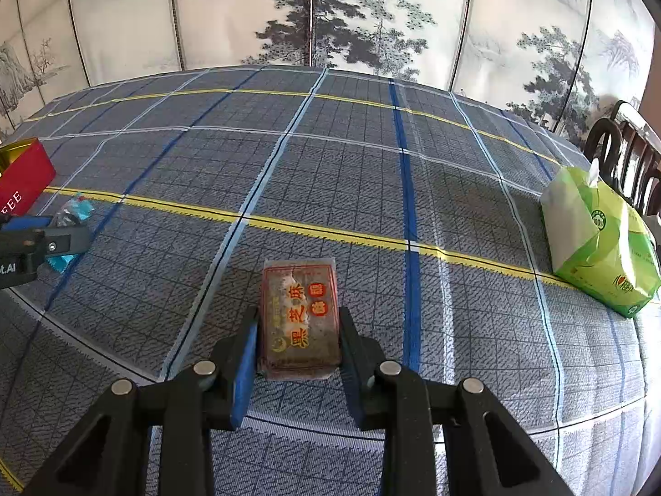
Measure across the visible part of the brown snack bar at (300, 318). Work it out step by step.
Actual size ≈ 2.9 cm
Endpoints: (262, 320), (338, 317)
Apparent size = √((338 − 262)² + (320 − 317)²) = 76 px
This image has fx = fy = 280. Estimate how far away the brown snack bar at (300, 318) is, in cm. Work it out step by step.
Distance from the camera = focal length × actual size ÷ apparent size = 280 × 2.9 ÷ 76 = 10.7 cm
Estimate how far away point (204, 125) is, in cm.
25.5
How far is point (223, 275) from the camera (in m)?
0.144
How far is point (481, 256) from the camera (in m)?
0.151
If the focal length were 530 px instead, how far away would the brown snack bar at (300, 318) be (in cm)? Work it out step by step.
Distance from the camera = focal length × actual size ÷ apparent size = 530 × 2.9 ÷ 76 = 20.2 cm
